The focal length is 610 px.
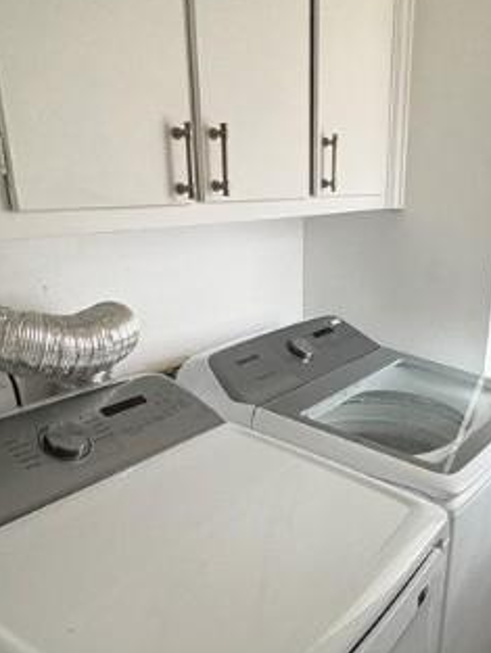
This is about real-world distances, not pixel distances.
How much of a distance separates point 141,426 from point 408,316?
1022 millimetres

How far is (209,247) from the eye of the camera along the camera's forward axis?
5.85 feet

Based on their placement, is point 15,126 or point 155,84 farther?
point 155,84

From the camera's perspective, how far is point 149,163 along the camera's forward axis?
1162 mm

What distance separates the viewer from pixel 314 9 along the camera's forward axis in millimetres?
1474

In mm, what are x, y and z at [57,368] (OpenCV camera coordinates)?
(-319, 90, 1127)

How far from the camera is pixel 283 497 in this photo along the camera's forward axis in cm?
103

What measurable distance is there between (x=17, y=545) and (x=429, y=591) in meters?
0.67

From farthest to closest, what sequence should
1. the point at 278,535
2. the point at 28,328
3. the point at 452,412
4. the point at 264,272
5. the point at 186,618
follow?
the point at 264,272
the point at 452,412
the point at 28,328
the point at 278,535
the point at 186,618

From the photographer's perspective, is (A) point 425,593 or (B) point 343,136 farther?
(B) point 343,136

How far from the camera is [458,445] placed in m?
1.31

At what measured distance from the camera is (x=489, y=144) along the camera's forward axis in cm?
168

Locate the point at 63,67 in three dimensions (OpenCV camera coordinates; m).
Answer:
(-0.25, -0.36, 1.03)

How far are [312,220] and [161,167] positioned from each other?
3.27 feet

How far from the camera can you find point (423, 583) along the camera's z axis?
3.02 ft

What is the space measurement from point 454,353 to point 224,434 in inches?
35.6

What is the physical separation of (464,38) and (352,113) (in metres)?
0.39

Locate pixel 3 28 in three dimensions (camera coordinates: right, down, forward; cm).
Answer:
(-31, -38, 97)

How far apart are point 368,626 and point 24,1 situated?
0.99 metres

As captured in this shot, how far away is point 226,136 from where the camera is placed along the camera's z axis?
1.27m

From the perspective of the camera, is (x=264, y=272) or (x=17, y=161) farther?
(x=264, y=272)

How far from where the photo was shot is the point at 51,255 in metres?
1.42

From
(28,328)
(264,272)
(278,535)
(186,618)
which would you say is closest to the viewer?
(186,618)
